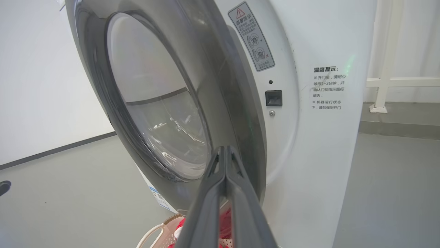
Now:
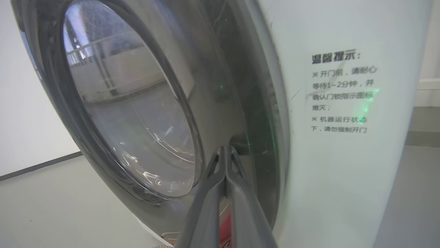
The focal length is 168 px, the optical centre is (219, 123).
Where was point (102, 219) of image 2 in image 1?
[126, 193]
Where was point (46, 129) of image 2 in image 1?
[63, 115]
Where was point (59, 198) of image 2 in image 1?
[82, 177]
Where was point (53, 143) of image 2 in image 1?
[69, 128]
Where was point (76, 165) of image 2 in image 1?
[92, 149]
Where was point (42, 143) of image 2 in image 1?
[59, 128]
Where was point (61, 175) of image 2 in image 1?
[79, 158]
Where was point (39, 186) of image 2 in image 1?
[59, 167]
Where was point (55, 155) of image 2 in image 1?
[72, 140]
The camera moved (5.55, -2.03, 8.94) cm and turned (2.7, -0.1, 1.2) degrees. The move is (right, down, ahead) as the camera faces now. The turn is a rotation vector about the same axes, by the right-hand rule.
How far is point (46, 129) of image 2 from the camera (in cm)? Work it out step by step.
In image 1: (63, 115)
Lens distortion: too large to triangulate
Depth ≈ 114.6 cm
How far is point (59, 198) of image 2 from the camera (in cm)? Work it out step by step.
In image 1: (82, 177)
Lens distortion: too large to triangulate
Depth ≈ 83.4 cm
